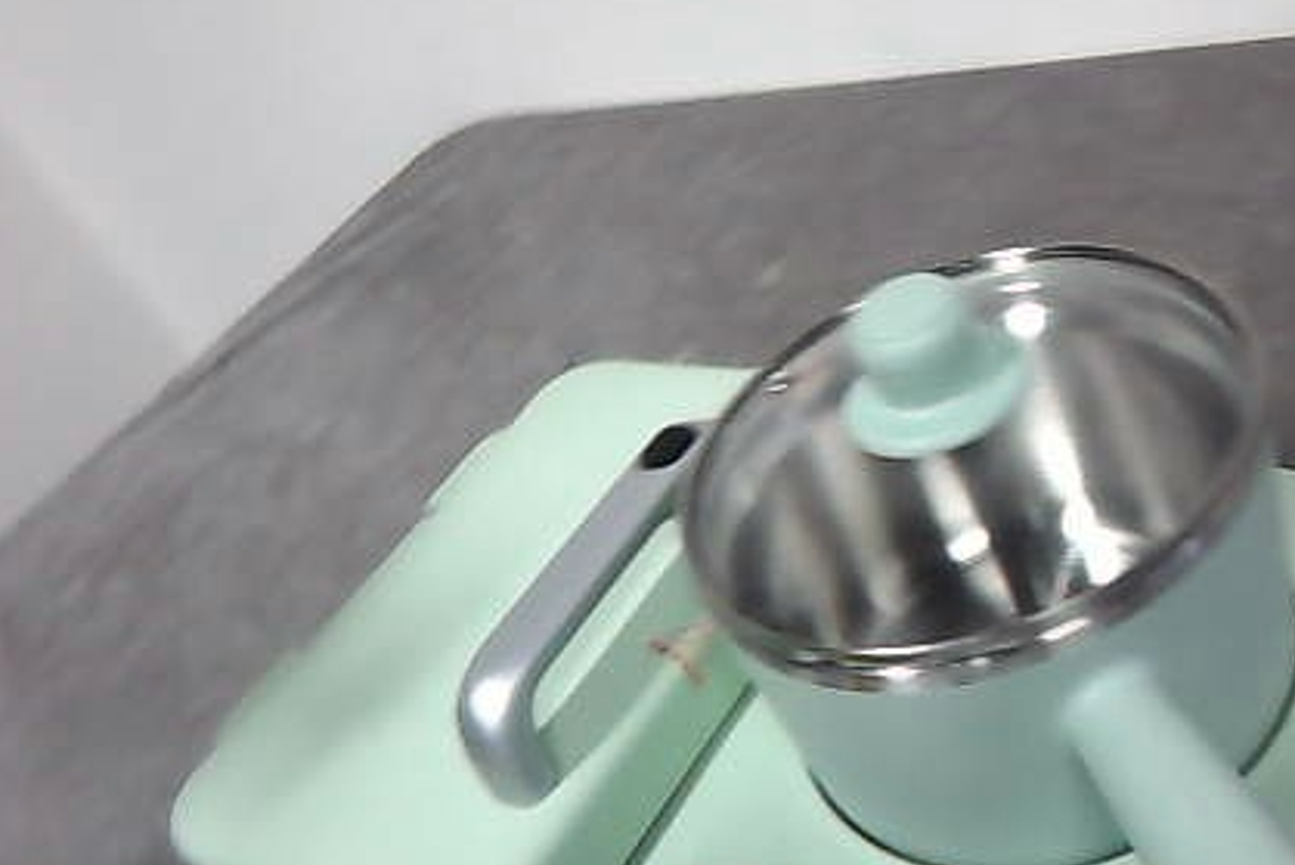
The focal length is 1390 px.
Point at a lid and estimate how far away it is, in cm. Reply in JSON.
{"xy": [992, 454], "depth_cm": 37.4}
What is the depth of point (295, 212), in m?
1.253
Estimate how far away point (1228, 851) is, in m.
0.278
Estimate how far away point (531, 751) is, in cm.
40.4
